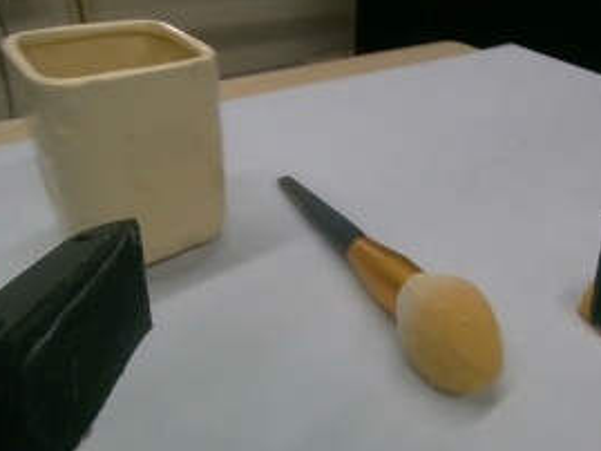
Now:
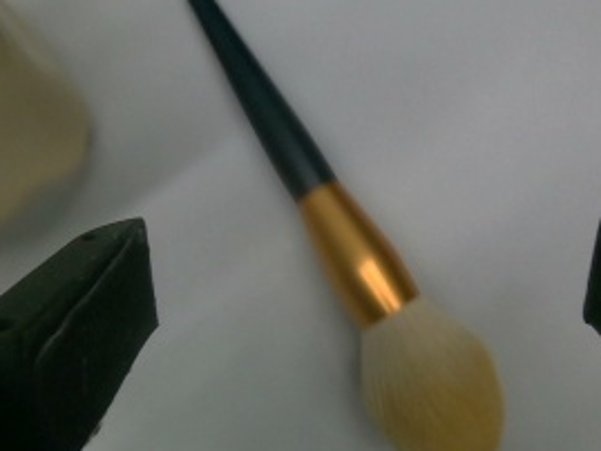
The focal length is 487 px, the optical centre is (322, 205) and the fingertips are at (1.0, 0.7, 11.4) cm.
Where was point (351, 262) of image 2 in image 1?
[378, 265]
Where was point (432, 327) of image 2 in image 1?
[434, 276]
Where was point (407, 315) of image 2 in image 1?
[418, 274]
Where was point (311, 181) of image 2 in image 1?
[352, 237]
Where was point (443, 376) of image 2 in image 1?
[447, 303]
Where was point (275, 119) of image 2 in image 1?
[329, 217]
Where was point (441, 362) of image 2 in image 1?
[443, 296]
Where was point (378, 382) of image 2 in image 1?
[407, 325]
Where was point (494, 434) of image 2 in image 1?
[496, 356]
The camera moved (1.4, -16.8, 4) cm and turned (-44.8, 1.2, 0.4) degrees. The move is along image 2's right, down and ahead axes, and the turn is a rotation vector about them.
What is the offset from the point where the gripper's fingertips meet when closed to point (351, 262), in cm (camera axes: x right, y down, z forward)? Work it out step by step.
Match in image 1: (378, 265)
Lens distortion: small
With the camera's turn undone = (378, 265) rotated by (44.8, -1.2, -0.4) degrees = (379, -173)
Parallax in y = -173 − 262 = -435 px
Pixels from centre = -173 − 205 = -378 px
Depth = (focal length × move down − pixels from centre × move ahead) ÷ parallax = (487 × (-16.8) − (-378) × 4) ÷ (-435) = (-8181.6 − (-1512)) ÷ (-435) = -6669.6 ÷ (-435) = 15.3 cm
Right of the camera = (x − centre x) × depth ÷ focal length = (351 − 322) × 15.3 ÷ 487 = 0.9 cm
Down from the camera = (y − centre y) × depth ÷ focal length = (262 − 205) × 15.3 ÷ 487 = 1.8 cm
Offset = (right, down, depth) − fingertips = (0.9, 1.8, 15.3) − (1.0, 0.7, 11.4) = (-0.1, 1.1, 3.9) cm
Between the fingers? no
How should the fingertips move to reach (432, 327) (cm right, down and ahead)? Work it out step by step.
Match in image 1: (434, 276)
Lens distortion: small
With the camera's turn undone = (434, 276) rotated by (44.8, -1.2, -0.4) degrees = (446, -156)
Parallax in y = -156 − 327 = -483 px
Pixels from centre = -156 − 205 = -361 px
Depth = (focal length × move down − pixels from centre × move ahead) ÷ parallax = (487 × (-16.8) − (-361) × 4) ÷ (-483) = (-8181.6 − (-1444)) ÷ (-483) = -6737.6 ÷ (-483) = 13.9 cm
Right of the camera = (x − centre x) × depth ÷ focal length = (432 − 322) × 13.9 ÷ 487 = 3.1 cm
Down from the camera = (y − centre y) × depth ÷ focal length = (327 − 205) × 13.9 ÷ 487 = 3.5 cm
Offset = (right, down, depth) − fingertips = (3.1, 3.5, 13.9) − (1.0, 0.7, 11.4) = (2.1, 2.8, 2.5) cm
Between the fingers? no
